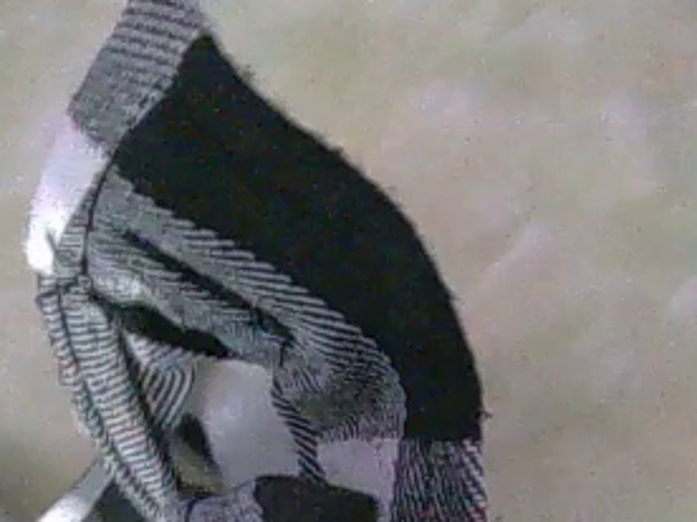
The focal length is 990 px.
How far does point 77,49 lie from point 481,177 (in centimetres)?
12.9

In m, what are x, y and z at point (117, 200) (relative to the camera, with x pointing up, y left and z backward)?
(0.005, 0.019, -0.080)

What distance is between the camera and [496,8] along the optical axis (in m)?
0.246

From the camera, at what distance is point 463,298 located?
0.800 feet

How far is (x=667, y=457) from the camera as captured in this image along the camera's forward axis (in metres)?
0.223

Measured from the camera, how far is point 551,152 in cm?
23.8

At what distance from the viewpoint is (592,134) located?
235 mm

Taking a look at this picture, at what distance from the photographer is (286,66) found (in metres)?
0.267

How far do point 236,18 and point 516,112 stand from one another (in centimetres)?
8.3

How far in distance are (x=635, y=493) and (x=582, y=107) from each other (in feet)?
0.299

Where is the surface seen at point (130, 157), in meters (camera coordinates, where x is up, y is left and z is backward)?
(0.008, 0.017, -0.076)

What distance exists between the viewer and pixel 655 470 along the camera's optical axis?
8.82 inches

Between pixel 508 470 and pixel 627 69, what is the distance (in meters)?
0.098

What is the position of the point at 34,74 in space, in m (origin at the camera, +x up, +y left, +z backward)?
(0.055, 0.094, -0.299)

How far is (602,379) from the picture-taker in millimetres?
230

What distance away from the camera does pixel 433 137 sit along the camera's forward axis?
25.0 centimetres

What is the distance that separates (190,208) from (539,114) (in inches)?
6.92
